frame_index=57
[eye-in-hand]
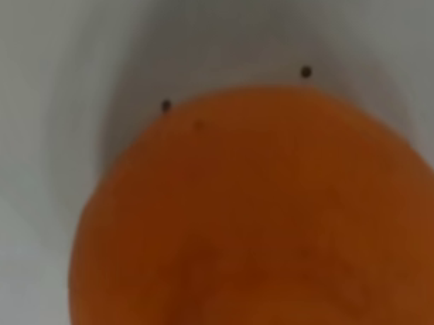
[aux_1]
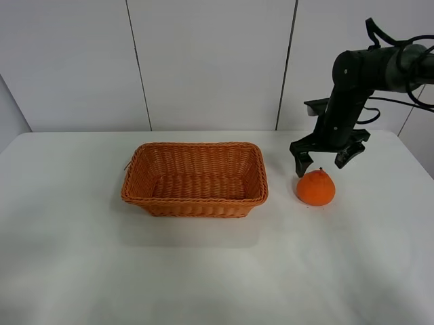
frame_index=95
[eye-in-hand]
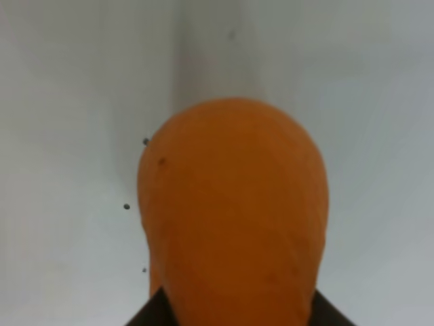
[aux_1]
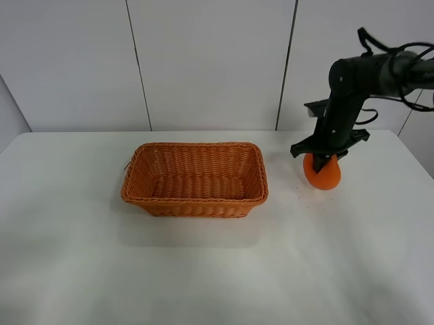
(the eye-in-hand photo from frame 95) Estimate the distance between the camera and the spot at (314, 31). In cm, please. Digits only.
15.7
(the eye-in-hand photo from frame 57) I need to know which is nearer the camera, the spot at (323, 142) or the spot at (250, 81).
spot at (323, 142)
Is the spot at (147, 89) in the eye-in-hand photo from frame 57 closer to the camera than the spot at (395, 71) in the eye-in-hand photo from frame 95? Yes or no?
No
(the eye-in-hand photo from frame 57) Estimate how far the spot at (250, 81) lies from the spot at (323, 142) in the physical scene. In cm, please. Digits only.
4.5
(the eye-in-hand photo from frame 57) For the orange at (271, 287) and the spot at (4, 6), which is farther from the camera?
spot at (4, 6)
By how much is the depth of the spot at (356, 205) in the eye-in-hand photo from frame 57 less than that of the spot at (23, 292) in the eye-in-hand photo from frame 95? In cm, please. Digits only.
3.7
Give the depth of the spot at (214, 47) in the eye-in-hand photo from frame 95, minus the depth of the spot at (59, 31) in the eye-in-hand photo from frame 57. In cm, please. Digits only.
-3.9
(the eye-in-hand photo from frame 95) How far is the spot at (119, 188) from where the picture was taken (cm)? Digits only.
17.6
